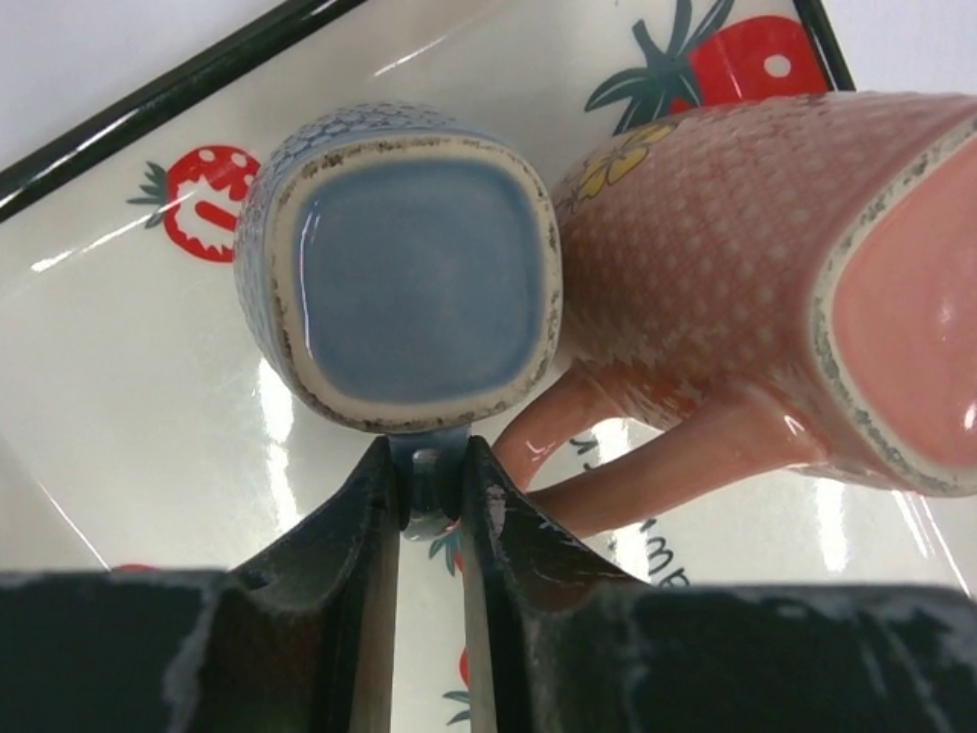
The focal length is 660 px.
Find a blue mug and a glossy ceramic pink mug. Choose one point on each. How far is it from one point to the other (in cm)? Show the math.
Blue mug: at (399, 278), depth ≈ 9.3 cm
Glossy ceramic pink mug: at (817, 240), depth ≈ 8.8 cm
Gap in the image plane ≈ 5.7 cm
Depth gap = 9.3 − 8.8 = 0.5 cm
Total distance = √(gap in the image plane² + depth gap²) = √(5.7² + 0.5²) = 5.7 cm
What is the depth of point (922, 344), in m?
0.088
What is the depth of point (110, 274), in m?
0.170
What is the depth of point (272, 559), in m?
0.081
